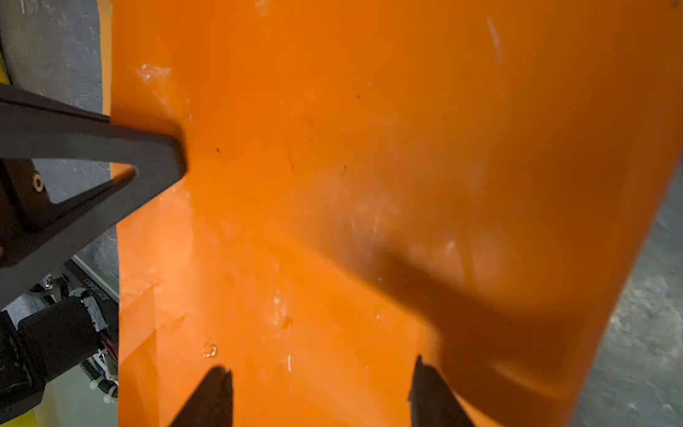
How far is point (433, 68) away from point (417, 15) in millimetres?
11

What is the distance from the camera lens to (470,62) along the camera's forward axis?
8.6 centimetres

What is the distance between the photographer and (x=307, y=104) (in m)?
0.108

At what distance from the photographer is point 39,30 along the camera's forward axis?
35.1 cm

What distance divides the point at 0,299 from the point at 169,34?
0.323ft

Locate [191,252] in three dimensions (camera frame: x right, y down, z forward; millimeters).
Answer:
(-57, 13, 158)

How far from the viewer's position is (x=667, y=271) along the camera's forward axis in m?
0.143

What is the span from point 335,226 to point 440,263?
30 millimetres

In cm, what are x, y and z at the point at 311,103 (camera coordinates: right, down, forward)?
(-0.8, -2.8, 10.7)

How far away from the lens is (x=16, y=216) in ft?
0.455

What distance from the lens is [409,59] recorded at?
0.091m

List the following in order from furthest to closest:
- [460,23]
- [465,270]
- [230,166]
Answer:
[230,166] > [465,270] > [460,23]

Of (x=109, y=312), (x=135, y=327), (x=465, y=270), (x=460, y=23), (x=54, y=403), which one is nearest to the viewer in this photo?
(x=460, y=23)

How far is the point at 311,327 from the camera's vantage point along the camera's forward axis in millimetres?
141

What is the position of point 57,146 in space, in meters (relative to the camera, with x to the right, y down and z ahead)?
(-0.088, -0.019, 0.123)

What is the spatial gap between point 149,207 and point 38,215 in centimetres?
3.7

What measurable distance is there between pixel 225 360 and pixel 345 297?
0.216ft

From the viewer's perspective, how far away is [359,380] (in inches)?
5.48

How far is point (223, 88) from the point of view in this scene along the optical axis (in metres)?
0.121

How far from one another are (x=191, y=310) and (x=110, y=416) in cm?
45.5

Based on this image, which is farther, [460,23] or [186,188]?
[186,188]

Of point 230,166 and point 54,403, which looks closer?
point 230,166

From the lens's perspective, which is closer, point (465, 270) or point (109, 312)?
point (465, 270)
